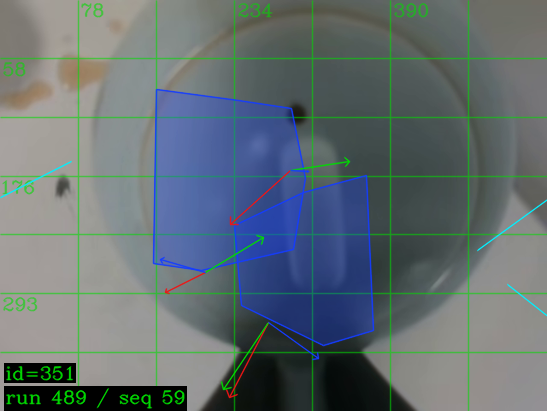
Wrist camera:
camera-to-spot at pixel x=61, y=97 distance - 254 mm
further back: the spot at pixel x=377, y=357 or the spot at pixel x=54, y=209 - the spot at pixel x=377, y=357
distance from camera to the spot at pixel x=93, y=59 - 259 mm
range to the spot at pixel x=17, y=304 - 250 mm
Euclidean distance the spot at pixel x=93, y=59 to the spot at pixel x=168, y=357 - 157 mm
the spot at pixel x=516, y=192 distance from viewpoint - 362 mm
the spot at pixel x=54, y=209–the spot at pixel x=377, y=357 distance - 207 mm
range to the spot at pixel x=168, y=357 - 278 mm
